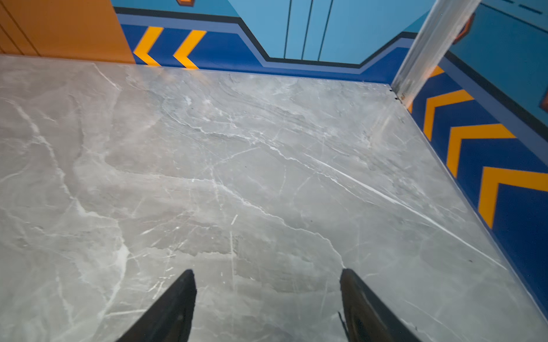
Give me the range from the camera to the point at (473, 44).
31.5cm

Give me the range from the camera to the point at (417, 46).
38.6cm

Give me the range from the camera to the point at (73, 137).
25.4cm

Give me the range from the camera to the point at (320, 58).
41.4cm

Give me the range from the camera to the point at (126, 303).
15.8cm

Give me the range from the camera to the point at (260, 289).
17.3cm

